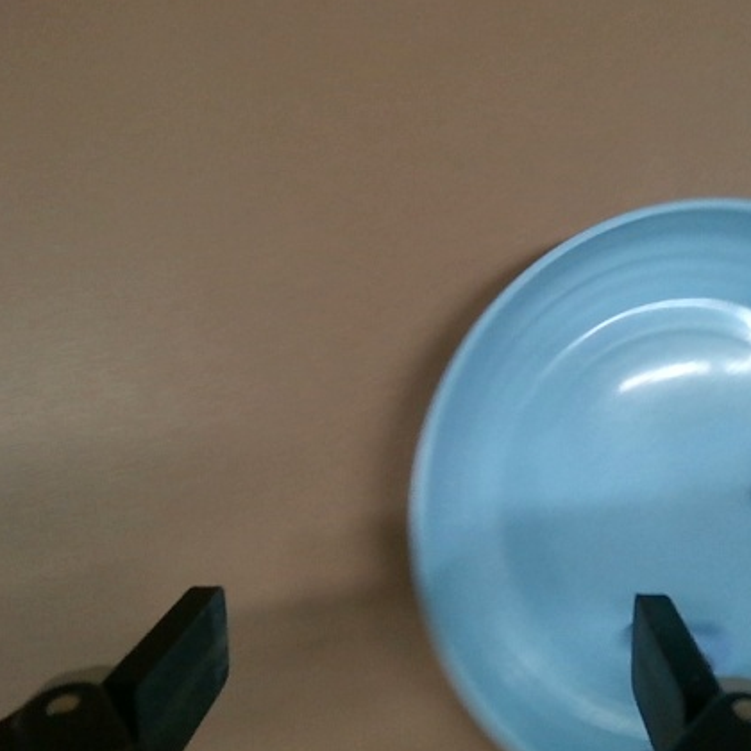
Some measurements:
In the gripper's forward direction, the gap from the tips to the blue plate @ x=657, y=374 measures 7.9 cm.
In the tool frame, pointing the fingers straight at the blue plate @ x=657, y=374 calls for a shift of 7.3 cm to the right and 5.2 cm up.
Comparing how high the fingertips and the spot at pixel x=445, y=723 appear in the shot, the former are higher.
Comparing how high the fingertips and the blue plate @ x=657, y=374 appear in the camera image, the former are lower.
